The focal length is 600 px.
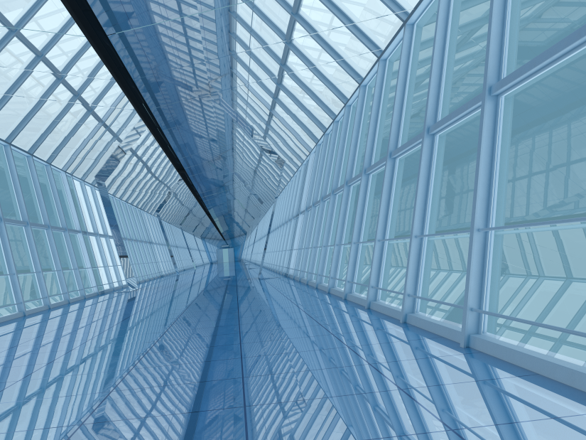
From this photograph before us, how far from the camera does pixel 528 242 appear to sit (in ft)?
103

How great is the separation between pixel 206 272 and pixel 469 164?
2085 centimetres

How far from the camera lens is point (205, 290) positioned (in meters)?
19.3

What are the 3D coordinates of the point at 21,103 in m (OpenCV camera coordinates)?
(-5.21, -2.15, 11.24)

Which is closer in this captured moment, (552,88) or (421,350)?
(421,350)

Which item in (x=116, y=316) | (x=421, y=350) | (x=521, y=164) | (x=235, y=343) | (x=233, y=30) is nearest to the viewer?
(x=421, y=350)

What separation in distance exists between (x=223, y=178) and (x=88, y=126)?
11.1m

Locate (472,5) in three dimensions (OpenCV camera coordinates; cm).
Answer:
(1148, -1323, 3641)

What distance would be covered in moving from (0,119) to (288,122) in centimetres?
710

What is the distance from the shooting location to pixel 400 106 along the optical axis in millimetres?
9919

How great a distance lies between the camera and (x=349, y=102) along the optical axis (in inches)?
612

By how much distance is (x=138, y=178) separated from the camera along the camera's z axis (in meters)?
22.6

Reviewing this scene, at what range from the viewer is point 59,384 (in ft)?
18.4

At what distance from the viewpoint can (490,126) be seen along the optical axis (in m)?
5.86

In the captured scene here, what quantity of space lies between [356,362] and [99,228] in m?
19.7

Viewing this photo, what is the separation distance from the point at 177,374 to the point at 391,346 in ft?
6.37

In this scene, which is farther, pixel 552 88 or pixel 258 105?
pixel 552 88

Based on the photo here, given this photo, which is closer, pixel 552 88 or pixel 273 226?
pixel 273 226

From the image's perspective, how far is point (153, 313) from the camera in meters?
12.4

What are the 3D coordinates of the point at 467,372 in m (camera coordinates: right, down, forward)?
(1.21, 1.00, 4.69)

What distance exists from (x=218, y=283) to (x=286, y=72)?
43.5ft

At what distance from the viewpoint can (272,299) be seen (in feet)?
43.2

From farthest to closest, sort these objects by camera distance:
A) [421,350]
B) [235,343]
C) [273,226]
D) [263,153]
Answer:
[273,226], [263,153], [235,343], [421,350]
